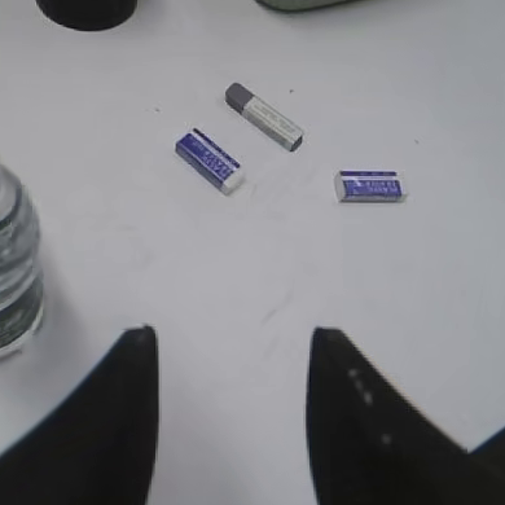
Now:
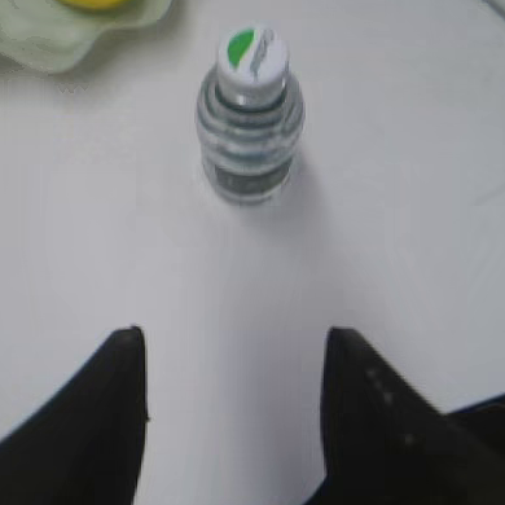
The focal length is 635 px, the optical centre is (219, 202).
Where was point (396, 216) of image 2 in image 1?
[177, 346]
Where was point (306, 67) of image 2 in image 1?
[61, 187]
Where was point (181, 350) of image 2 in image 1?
out of view
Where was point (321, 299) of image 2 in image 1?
hidden
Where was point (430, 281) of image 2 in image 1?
[223, 418]
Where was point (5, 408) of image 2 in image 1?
out of view
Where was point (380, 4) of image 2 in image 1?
[138, 120]
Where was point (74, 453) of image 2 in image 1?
on the gripper
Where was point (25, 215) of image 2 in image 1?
out of view
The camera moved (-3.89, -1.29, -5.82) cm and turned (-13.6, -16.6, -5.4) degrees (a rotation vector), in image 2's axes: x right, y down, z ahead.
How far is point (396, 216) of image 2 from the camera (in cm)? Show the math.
Same point in image 1: (177, 346)
Lens distortion: small
Corrected for the turn = (177, 346) rotated by (13.6, 16.6, 5.4) degrees = (356, 198)
Disparity in x = 356 − 396 = -40 px
Pixels from centre = 356 − 219 = 137 px
Depth = (focal length × move right − pixels from centre × move ahead) ÷ disparity = (635 × (-3.89) − 137 × (-5.82)) ÷ (-40) = (-2470.15 − (-797.34)) ÷ (-40) = -1672.81 ÷ (-40) = 41.8 cm
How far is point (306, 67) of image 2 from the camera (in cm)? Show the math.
Same point in image 1: (61, 187)
Lens distortion: small
Corrected for the turn = (61, 187) rotated by (13.6, 16.6, 5.4) degrees = (256, 28)
Disparity in x = 256 − 306 = -50 px
Pixels from centre = 256 − 219 = 37 px
Depth = (focal length × move right − pixels from centre × move ahead) ÷ disparity = (635 × (-3.89) − 37 × (-5.82)) ÷ (-50) = (-2470.15 − (-215.34)) ÷ (-50) = -2254.81 ÷ (-50) = 45.1 cm
